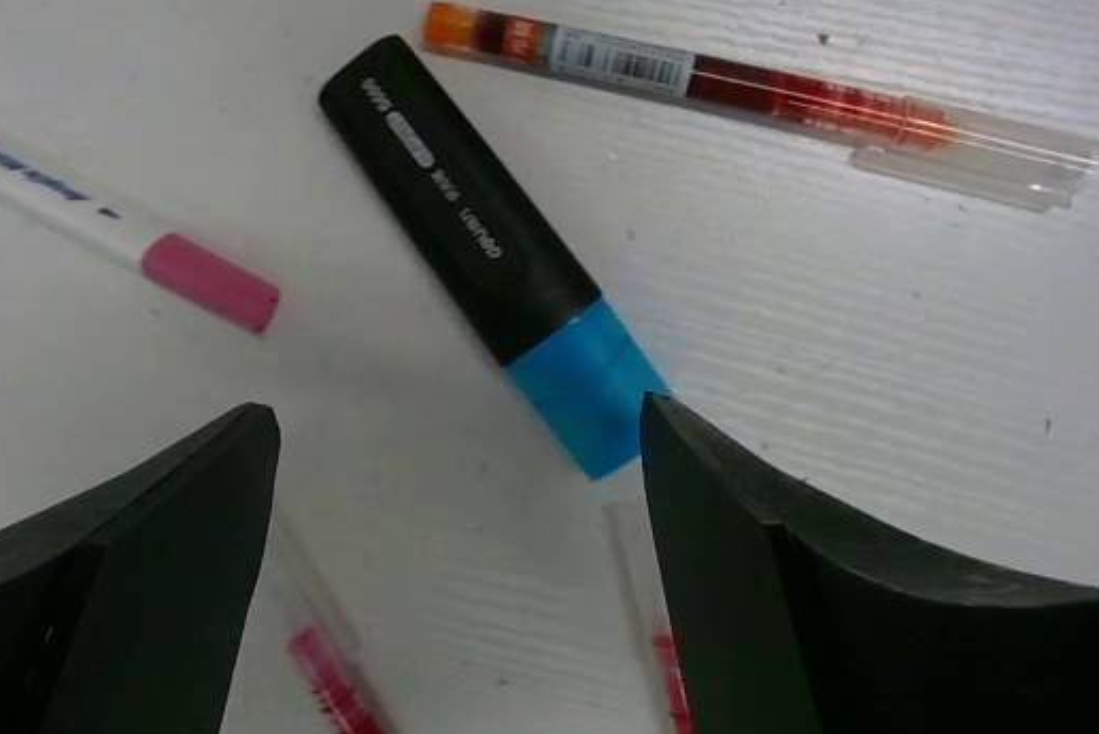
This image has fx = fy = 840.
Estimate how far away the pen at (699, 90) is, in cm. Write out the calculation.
Actual span: about 14.1 cm
Opposite edges: (426, 27), (1081, 178)
Apparent span = sqrt((1081 - 426)^2 + (178 - 27)^2) = 672 px
Distance from the camera = focal length * actual span / apparent span = 840 * 14.1 / 672 = 17.6 cm
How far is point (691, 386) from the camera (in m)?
0.188
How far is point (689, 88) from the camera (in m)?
0.175
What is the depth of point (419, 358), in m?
0.194
